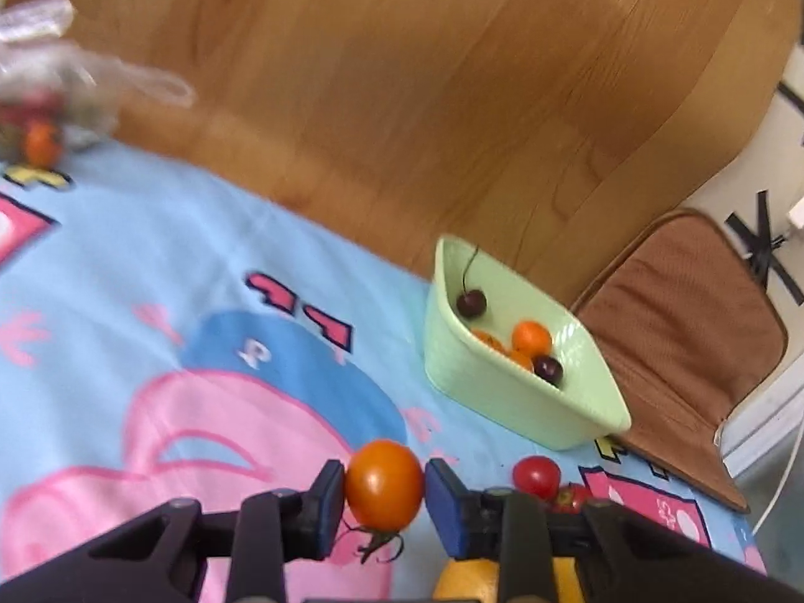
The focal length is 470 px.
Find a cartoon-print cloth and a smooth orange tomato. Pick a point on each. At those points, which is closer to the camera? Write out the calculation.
Cartoon-print cloth: at (69, 320), depth ≈ 18.9 cm
Smooth orange tomato: at (383, 484), depth ≈ 14.6 cm
Compare the depths: 14.6 < 18.9
Closer to the camera: smooth orange tomato
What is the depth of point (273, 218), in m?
0.36
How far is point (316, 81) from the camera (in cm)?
35.5
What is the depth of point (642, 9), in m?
0.27
